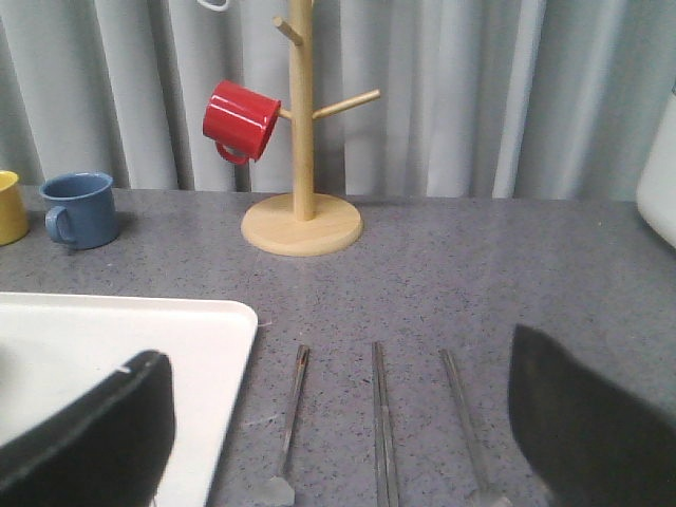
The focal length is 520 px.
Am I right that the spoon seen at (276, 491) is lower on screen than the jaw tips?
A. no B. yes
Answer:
B. yes
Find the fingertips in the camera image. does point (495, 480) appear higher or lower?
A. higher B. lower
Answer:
B. lower
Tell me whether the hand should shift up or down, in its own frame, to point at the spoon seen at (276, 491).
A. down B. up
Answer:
A. down
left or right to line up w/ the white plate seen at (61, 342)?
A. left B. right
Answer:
A. left
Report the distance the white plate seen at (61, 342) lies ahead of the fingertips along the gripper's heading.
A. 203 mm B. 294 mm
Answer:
B. 294 mm
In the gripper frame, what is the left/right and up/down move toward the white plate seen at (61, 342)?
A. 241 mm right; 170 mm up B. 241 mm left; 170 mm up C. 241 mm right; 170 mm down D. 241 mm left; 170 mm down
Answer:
D. 241 mm left; 170 mm down
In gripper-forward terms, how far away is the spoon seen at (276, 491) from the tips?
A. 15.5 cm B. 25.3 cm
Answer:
A. 15.5 cm
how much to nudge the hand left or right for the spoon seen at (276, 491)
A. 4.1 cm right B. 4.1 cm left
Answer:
B. 4.1 cm left
